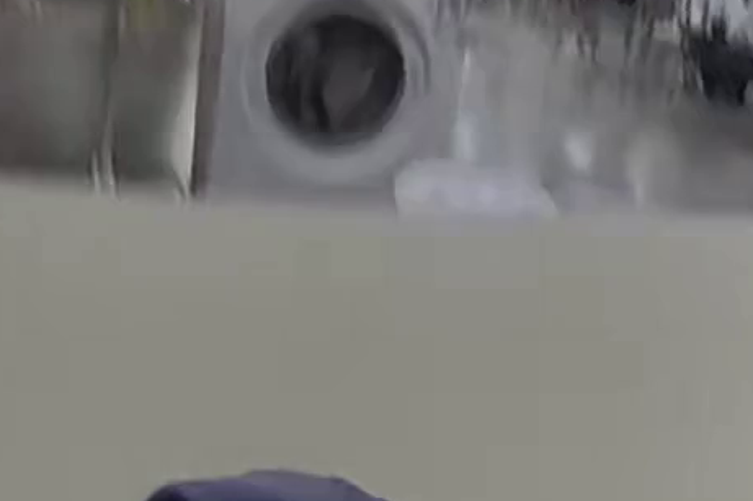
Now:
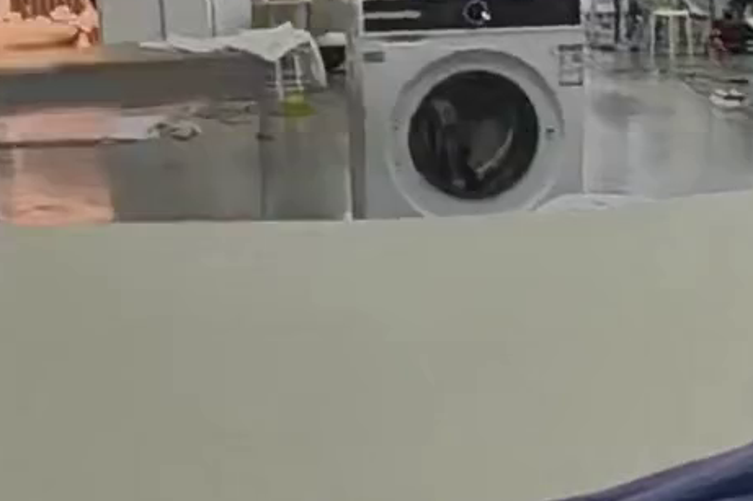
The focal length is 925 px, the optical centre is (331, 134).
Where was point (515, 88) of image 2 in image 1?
[386, 32]
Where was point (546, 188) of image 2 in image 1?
[405, 144]
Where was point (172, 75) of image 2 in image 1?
out of view
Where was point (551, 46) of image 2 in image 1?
out of view
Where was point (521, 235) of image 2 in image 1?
[402, 247]
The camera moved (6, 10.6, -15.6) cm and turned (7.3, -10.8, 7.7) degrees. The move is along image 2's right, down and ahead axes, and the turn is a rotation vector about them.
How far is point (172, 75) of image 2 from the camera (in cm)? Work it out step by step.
Same point in image 1: out of view, so can't triangulate
Depth ≈ 222.6 cm
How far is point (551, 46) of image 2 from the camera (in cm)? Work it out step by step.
Same point in image 1: out of view, so can't triangulate
Depth ≈ 236.9 cm
